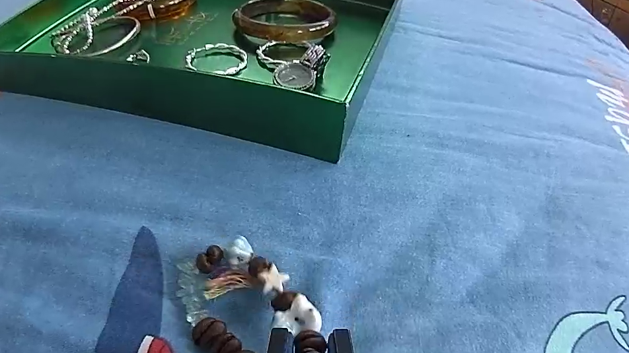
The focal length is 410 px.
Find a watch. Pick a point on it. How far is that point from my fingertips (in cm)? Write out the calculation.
Where the fingertips would meet: at (313, 346), depth ≈ 12.9 cm
Watch: at (297, 71), depth ≈ 21.6 cm
Ahead = object depth - fingertip depth = 21.6 - 12.9 = 8.7 cm
Right of the fingertips ≈ -0.8 cm
Down from the fingertips ≈ -12.8 cm
Distance = √(ahead² + right² + down²) = √(8.7² + (-0.8)² + (-12.8)²) = 15.5 cm
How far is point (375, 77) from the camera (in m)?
0.24
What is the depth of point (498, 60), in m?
0.28
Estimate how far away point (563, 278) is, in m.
0.16
